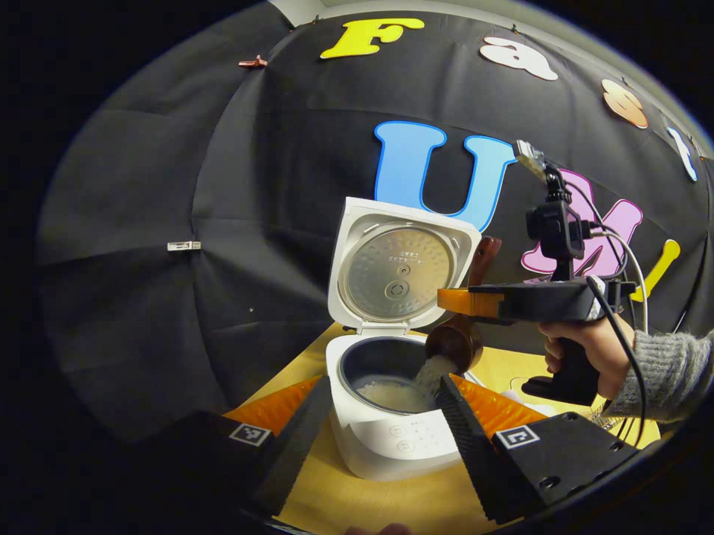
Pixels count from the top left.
- Find the distance between the rice cooker at (389, 402) and the camera. No need to be exact. Use a full sentence.
- Judging by eye, the rice cooker at (389, 402) is 14in from the camera.
- Of point (255, 293) and point (414, 154), which one is farther from the camera? Use a full sentence.
- Of point (414, 154) and point (255, 293), the one with the larger depth is point (255, 293).
- Depth of point (410, 351) from the viewer? No need to be exact. Tell me briefly.
- The camera sees point (410, 351) at a depth of 17in.
- distance from camera to point (249, 254)? No need to be exact. Tell me briefly.
- Point (249, 254) sits 26in from the camera.
- Please give distance of point (249, 254) from the rice cooker at (389, 402). No need to be exact. Use a full sentence.
- Taking depth into account, point (249, 254) and the rice cooker at (389, 402) are 23in apart.
- Report the depth value at point (503, 140). No need to be exact. Use a full sentence.
- The distance from the camera to point (503, 140) comes out to 15in.
- Which lies at the greater depth: point (476, 150) or point (386, 234)? Use a full sentence.
- Looking at point (476, 150) and point (386, 234), the one further back is point (476, 150).
